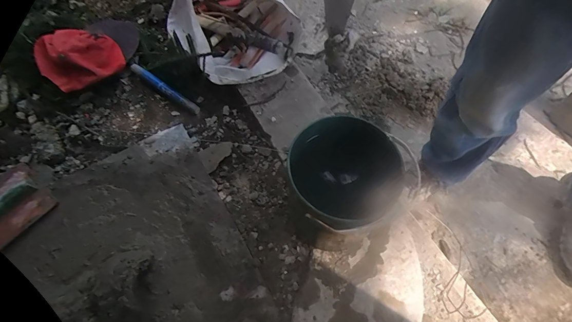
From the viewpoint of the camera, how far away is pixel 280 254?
66.6cm

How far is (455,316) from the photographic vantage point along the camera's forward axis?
0.626m

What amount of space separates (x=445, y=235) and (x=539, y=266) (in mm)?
231

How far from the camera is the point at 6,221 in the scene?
68.5cm

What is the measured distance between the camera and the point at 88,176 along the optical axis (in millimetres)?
745

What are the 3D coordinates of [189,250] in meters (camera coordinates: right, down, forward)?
(-0.195, 0.181, 0.675)

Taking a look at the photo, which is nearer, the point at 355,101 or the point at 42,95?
the point at 42,95

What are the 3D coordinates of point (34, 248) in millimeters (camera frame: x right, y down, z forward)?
(-513, 177, 678)

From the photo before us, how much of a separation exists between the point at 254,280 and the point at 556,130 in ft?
3.374

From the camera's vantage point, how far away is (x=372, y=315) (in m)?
0.592

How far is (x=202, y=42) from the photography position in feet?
2.578

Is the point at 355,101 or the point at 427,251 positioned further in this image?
the point at 355,101

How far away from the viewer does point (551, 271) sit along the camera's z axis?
0.846 m

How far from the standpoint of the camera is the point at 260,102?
2.602 feet

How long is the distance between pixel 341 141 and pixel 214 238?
34.4 cm

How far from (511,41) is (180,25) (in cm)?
69.4

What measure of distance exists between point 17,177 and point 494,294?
1.155 meters

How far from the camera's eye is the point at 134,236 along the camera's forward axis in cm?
68.0

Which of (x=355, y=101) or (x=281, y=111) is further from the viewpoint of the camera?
(x=355, y=101)

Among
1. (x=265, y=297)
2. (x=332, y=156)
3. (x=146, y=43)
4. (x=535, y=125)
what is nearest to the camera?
(x=332, y=156)

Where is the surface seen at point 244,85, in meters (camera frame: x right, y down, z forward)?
(-0.102, -0.184, 0.809)

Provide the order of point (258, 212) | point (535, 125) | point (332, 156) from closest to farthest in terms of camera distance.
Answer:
point (332, 156)
point (258, 212)
point (535, 125)

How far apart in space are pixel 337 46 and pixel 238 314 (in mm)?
568
